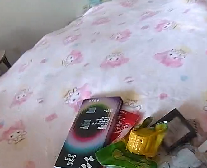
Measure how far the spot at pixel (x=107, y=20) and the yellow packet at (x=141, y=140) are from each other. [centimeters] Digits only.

64.2

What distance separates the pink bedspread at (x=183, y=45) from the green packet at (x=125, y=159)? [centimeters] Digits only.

36.9

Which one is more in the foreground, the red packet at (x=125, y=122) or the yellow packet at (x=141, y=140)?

yellow packet

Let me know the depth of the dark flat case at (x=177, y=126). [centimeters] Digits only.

34.2

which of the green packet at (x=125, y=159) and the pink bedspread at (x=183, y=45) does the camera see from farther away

pink bedspread

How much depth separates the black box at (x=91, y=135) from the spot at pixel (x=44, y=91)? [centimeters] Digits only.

18.4

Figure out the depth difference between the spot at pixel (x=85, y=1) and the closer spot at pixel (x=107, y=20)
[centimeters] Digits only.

131.7

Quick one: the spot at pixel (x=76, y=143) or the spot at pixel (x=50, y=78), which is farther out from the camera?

spot at pixel (x=50, y=78)

